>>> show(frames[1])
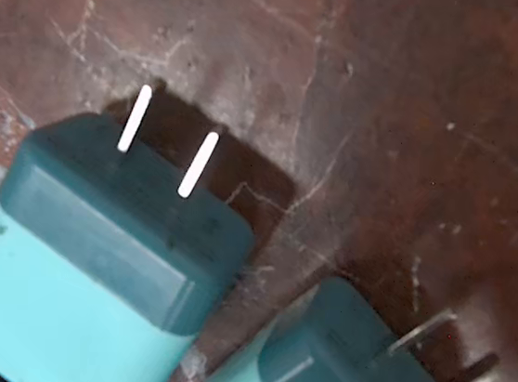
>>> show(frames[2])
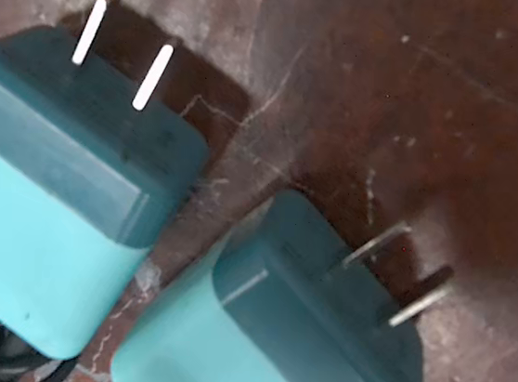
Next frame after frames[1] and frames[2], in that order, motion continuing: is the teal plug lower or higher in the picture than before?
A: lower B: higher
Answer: B
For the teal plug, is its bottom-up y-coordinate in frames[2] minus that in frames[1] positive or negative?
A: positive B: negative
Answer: A
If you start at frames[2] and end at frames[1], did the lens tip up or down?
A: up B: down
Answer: A
